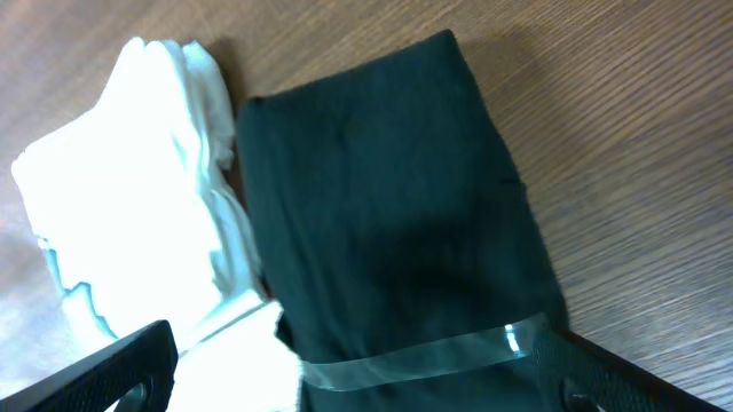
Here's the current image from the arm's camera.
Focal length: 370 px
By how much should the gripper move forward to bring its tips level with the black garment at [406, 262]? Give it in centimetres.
3.9 cm

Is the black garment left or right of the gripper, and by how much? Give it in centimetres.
right: 1.5 cm

